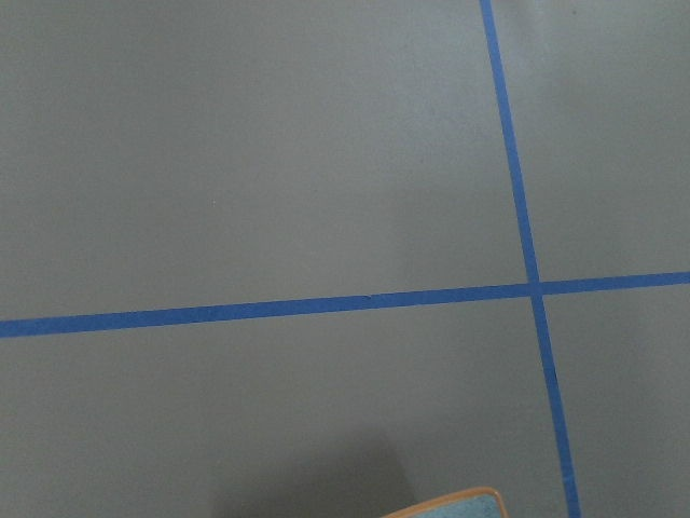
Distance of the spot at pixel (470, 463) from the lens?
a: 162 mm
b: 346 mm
b
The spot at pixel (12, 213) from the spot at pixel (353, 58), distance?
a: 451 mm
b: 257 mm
b
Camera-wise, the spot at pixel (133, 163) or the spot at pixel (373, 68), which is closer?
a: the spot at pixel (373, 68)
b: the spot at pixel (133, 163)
b
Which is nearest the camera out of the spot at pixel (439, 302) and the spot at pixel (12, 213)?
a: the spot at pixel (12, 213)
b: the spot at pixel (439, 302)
a
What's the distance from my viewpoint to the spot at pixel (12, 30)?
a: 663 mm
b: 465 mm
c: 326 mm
c
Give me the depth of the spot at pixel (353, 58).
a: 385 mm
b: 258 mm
a
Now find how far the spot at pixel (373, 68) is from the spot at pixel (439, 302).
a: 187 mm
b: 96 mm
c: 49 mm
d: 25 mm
a
